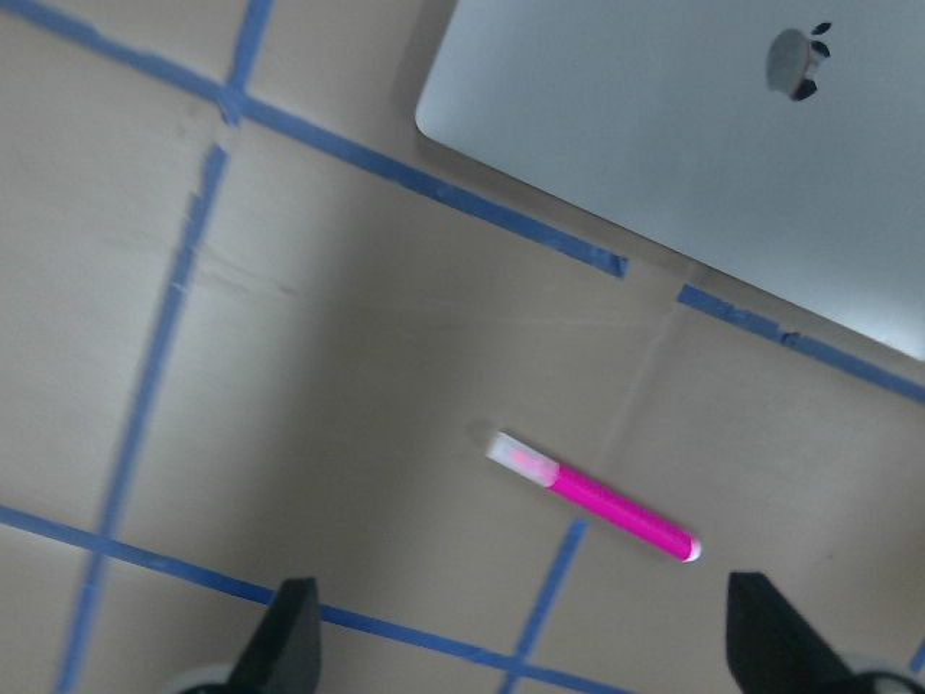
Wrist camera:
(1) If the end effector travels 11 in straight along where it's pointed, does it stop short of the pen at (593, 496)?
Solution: nope
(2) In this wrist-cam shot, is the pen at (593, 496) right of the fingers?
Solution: yep
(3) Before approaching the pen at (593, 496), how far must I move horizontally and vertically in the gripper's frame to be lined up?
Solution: 2.3 in right / 2.0 in down
